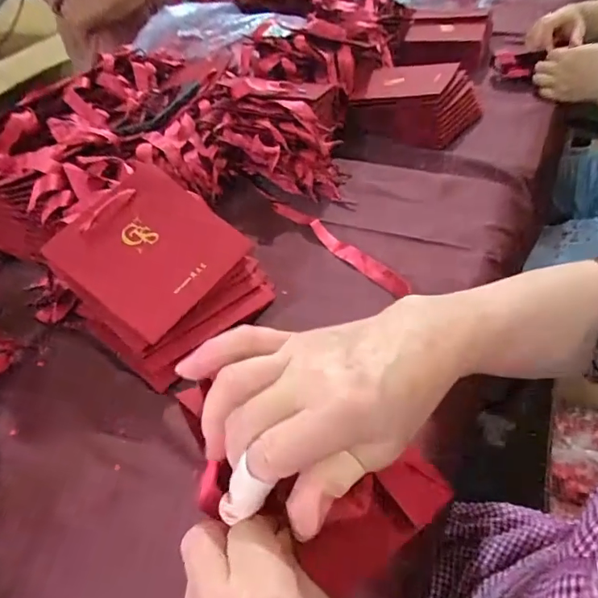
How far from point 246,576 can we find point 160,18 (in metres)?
1.00

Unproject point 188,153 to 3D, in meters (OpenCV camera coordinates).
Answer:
(-0.152, -0.201, 0.661)

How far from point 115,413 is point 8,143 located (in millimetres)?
473

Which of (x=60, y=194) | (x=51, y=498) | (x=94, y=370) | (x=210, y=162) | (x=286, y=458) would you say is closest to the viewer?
(x=286, y=458)

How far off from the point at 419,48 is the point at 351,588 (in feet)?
2.81

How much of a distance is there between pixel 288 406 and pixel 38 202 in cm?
43.5

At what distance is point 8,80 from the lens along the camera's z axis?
1.47 meters

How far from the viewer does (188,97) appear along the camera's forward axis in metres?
0.74

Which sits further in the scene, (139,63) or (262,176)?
(139,63)

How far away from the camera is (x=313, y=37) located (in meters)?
0.73

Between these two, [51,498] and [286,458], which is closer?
[286,458]

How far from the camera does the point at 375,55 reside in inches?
32.33

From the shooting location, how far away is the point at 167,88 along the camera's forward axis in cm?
81.7

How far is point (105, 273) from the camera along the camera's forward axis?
0.44 metres

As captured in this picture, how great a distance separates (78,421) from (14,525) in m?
0.09

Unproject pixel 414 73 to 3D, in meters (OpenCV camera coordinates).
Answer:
(0.182, -0.354, 0.751)

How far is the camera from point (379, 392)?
219mm

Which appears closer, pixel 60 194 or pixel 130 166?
pixel 60 194

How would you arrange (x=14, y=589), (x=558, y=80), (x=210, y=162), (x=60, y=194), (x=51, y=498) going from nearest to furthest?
1. (x=14, y=589)
2. (x=51, y=498)
3. (x=60, y=194)
4. (x=210, y=162)
5. (x=558, y=80)

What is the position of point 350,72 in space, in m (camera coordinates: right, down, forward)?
(0.082, -0.358, 0.757)

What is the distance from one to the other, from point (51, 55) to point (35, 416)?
1.42 metres

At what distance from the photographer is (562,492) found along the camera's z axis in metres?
0.83

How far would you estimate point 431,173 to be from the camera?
673mm
